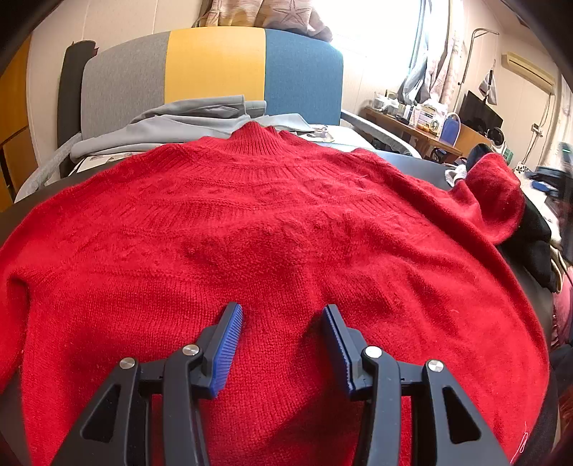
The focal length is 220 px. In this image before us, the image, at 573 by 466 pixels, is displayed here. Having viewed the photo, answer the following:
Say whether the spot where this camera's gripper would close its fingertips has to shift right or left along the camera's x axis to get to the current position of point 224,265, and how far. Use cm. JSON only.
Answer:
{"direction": "left", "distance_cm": 3.6}

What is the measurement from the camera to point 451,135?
1311 millimetres

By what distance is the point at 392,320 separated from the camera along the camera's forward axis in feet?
0.376

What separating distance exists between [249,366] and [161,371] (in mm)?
44

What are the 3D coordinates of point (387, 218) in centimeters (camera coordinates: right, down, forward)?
(10.1, -3.0, 19.4)

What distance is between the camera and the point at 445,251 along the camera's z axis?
0.168 metres

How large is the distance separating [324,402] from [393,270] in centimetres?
10.0

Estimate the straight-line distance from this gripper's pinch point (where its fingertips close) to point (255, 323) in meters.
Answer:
0.023

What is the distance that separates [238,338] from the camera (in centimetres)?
10.5

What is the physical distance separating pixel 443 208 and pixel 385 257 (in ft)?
0.444

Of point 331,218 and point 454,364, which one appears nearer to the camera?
point 454,364

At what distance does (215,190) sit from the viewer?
0.196 metres

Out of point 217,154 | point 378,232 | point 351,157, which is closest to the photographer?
point 378,232

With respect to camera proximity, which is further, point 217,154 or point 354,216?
point 217,154

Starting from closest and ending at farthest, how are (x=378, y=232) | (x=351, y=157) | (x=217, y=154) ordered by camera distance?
(x=378, y=232) → (x=217, y=154) → (x=351, y=157)

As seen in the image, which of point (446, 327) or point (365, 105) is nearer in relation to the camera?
point (446, 327)

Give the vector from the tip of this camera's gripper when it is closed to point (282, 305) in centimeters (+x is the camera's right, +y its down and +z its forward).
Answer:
(0.1, -0.4, -1.0)

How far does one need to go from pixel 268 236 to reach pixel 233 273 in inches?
1.41

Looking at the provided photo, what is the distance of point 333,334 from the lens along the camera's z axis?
3.65 inches

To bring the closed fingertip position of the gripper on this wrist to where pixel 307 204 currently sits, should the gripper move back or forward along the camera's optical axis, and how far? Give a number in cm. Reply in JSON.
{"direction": "forward", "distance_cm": 6.0}

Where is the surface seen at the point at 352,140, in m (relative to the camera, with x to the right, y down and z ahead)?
(0.258, -0.399, 0.710)

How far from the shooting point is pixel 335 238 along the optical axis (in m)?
0.160

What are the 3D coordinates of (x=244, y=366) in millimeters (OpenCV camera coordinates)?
(-18, 56, 95)

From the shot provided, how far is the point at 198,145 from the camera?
24.9cm

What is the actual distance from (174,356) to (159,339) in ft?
0.115

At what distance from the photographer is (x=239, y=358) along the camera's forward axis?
0.320ft

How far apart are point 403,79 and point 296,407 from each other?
1839 millimetres
